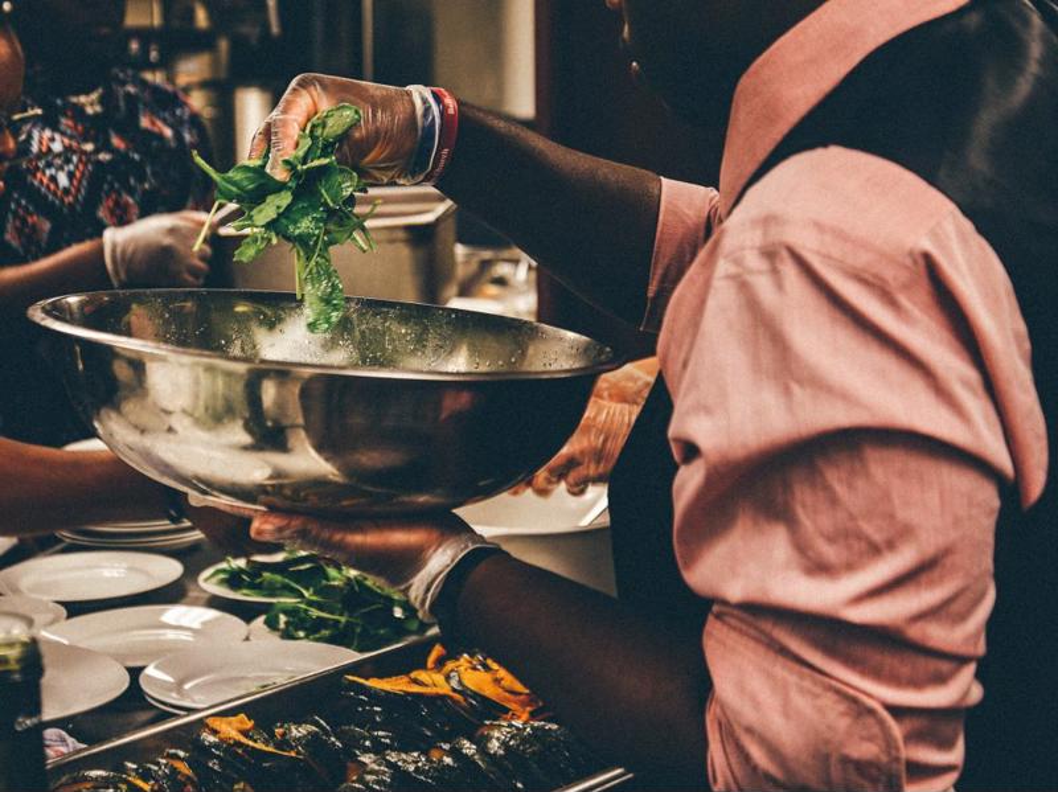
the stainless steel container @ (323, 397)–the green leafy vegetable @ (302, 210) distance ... 23.2 centimeters
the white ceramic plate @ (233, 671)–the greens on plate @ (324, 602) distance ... 15.5 centimeters
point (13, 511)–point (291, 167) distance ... 50.0 centimeters
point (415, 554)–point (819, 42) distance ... 46.7 centimeters
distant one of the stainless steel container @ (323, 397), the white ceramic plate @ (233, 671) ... The white ceramic plate
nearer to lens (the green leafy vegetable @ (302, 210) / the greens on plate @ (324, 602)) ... The green leafy vegetable
